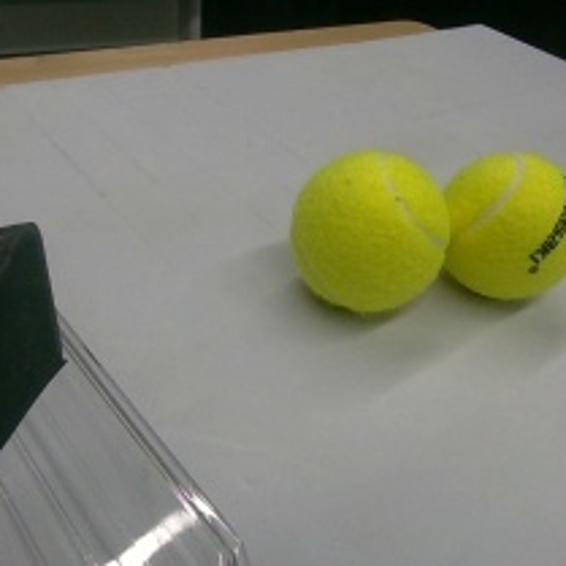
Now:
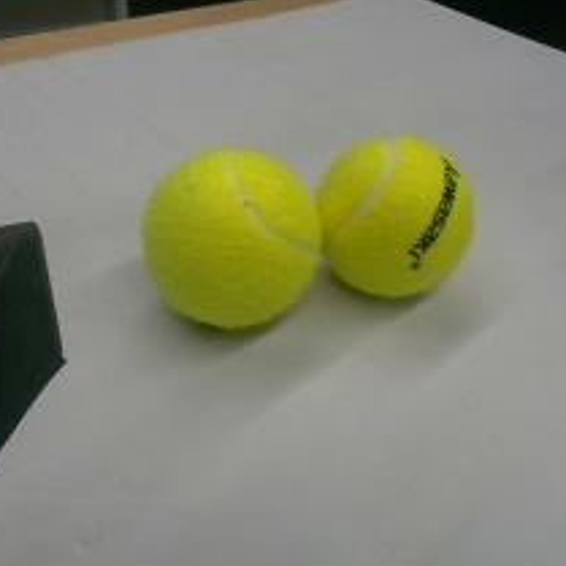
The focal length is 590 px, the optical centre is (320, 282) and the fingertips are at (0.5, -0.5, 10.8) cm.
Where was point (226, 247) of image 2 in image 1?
[378, 235]
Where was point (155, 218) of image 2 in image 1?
[311, 206]
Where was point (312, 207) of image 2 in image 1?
[445, 209]
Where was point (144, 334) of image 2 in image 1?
[281, 312]
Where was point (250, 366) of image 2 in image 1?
[374, 349]
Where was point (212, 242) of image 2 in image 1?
[366, 230]
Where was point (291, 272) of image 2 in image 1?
[427, 264]
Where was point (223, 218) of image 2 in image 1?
[377, 209]
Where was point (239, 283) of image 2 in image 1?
[385, 268]
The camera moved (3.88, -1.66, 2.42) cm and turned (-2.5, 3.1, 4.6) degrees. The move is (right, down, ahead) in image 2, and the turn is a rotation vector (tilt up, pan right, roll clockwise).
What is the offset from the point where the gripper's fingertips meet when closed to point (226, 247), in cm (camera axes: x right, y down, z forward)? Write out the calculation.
Match in image 1: (378, 235)
Lens distortion: small
Without the rotation = (378, 235) rotated by (2.5, -3.1, -4.6) degrees = (341, 206)
Shift in x = 341 - 226 = 115 px
Pixels from centre = 341 - 320 = 21 px
Depth = (focal length * move right - pixels from centre * move ahead) / shift = (590 * 3.88 - 21 * 2.42) / 115 = (2289.2 - 50.82) / 115 = 2238.38 / 115 = 19.5 cm
Right of the camera = (x - centre x) * depth / focal length = (226 - 320) * 19.5 / 590 = -3.1 cm
Down from the camera = (y - centre y) * depth / focal length = (247 - 282) * 19.5 / 590 = -1.2 cm
From the fingertips = (right, down, depth) - fingertips = (-3.1, -1.2, 19.5) - (0.5, -0.5, 10.8) = (-3.6, -0.7, 8.7) cm
Between the fingers? no
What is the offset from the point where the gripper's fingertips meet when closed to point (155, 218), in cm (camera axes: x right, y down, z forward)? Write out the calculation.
Match in image 1: (311, 206)
Lens distortion: small
Without the rotation = (311, 206) rotated by (2.5, -3.1, -4.6) degrees = (272, 182)
Shift in x = 272 - 155 = 117 px
Pixels from centre = 272 - 320 = -48 px
Depth = (focal length * move right - pixels from centre * move ahead) / shift = (590 * 3.88 - (-48) * 2.42) / 117 = (2289.2 - (-116.16)) / 117 = 2405.36 / 117 = 20.6 cm
Right of the camera = (x - centre x) * depth / focal length = (155 - 320) * 20.6 / 590 = -5.8 cm
Down from the camera = (y - centre y) * depth / focal length = (218 - 282) * 20.6 / 590 = -2.2 cm
From the fingertips = (right, down, depth) - fingertips = (-5.8, -2.2, 20.6) - (0.5, -0.5, 10.8) = (-6.3, -1.7, 9.8) cm
Between the fingers? no
